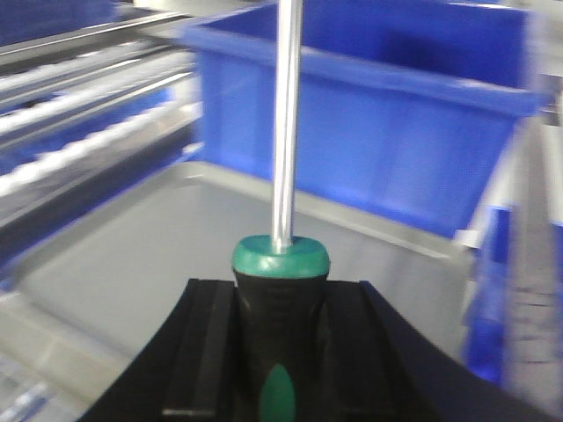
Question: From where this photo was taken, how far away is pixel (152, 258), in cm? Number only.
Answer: 39.3

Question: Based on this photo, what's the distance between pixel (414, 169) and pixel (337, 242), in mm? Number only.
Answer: 101

